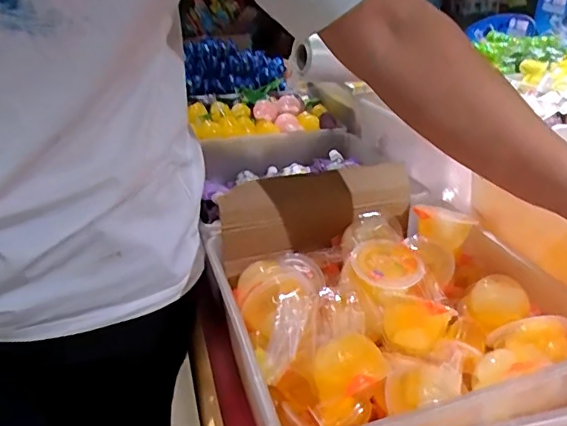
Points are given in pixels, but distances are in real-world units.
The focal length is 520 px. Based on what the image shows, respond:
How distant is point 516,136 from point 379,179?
0.204m

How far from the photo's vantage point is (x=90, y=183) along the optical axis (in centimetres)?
43.9

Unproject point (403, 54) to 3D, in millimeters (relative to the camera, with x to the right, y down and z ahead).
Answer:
(96, -127, 412)

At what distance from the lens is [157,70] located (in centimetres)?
47.5

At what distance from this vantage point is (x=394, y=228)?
590 millimetres

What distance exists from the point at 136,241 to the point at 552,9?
109.9cm

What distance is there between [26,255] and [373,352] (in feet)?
0.958

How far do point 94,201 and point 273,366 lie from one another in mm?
203

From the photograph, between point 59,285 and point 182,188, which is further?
point 182,188

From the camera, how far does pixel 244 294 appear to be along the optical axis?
461 millimetres

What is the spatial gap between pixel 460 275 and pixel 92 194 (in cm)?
37.7

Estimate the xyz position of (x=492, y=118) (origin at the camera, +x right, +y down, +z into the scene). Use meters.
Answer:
(0.163, -0.074, 0.397)

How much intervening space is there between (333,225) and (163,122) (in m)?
0.238

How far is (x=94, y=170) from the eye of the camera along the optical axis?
436mm

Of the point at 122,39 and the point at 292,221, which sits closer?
the point at 122,39

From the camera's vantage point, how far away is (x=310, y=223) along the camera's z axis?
623 millimetres

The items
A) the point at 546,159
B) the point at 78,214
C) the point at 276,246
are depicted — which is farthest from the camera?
the point at 276,246

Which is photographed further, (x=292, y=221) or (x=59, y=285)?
(x=292, y=221)

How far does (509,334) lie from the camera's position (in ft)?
1.391

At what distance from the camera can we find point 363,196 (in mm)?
583

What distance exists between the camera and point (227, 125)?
86.3 cm

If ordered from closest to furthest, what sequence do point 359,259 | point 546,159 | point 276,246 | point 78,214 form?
point 546,159, point 78,214, point 359,259, point 276,246

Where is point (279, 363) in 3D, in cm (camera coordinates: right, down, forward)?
(-0.3, 11.4, 39.7)
